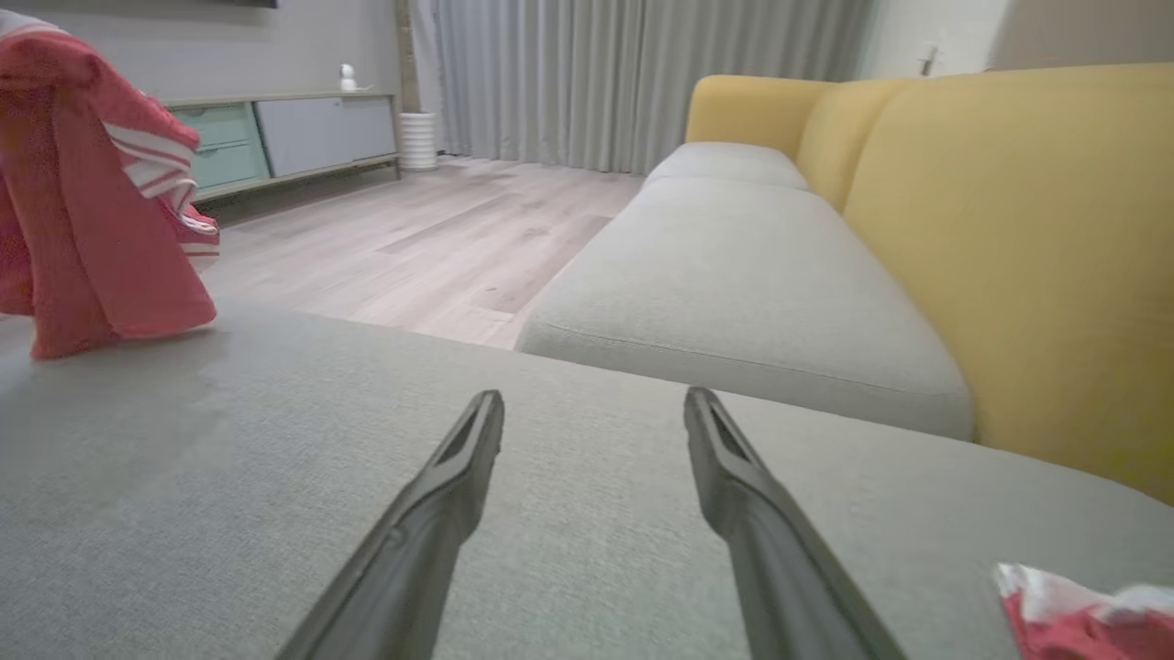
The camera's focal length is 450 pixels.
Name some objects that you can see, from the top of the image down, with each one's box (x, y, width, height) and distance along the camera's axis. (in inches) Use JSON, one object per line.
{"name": "gray curtain", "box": [437, 0, 432, 173], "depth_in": 130.1}
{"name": "yellow and gray sofa", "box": [517, 63, 657, 439], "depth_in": 22.4}
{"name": "TV cabinet", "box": [165, 92, 234, 109], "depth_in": 75.5}
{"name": "white ribbed pot", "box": [400, 113, 38, 58], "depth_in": 122.0}

